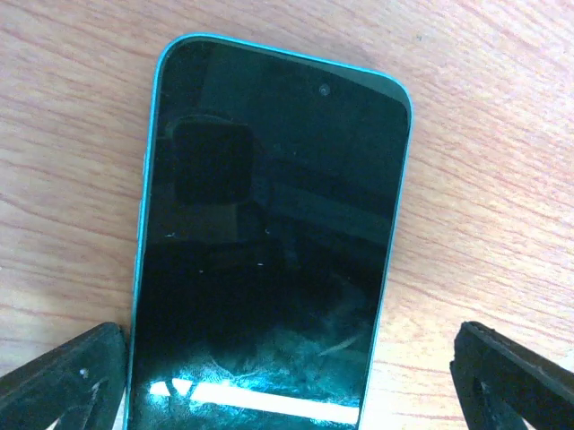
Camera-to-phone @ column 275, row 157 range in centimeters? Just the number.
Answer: 9.6
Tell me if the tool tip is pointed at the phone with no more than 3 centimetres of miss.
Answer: No.
